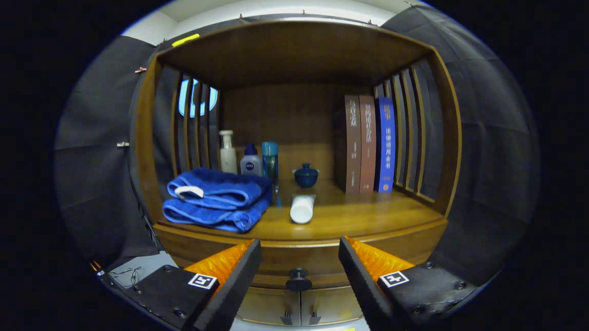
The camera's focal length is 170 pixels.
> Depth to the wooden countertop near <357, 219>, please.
10in.
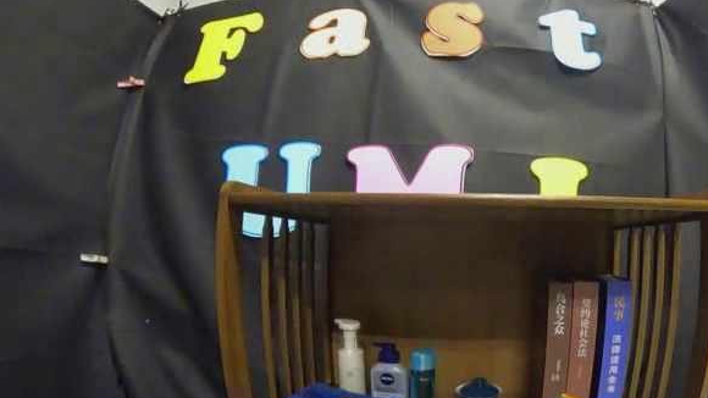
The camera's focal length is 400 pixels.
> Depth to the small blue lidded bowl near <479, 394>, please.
21in.
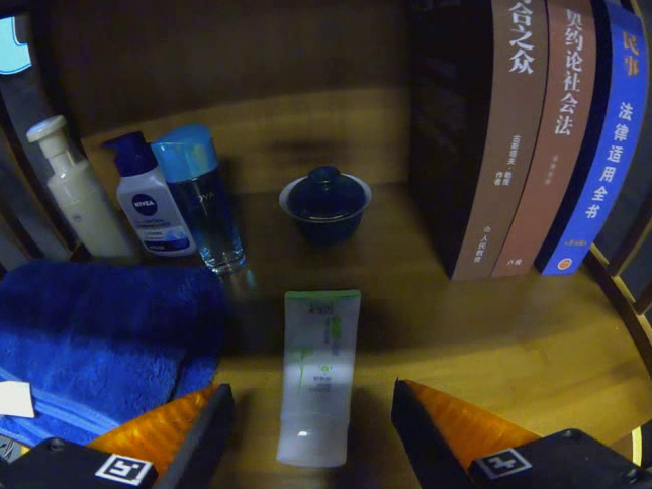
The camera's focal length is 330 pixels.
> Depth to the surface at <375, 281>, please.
10in.
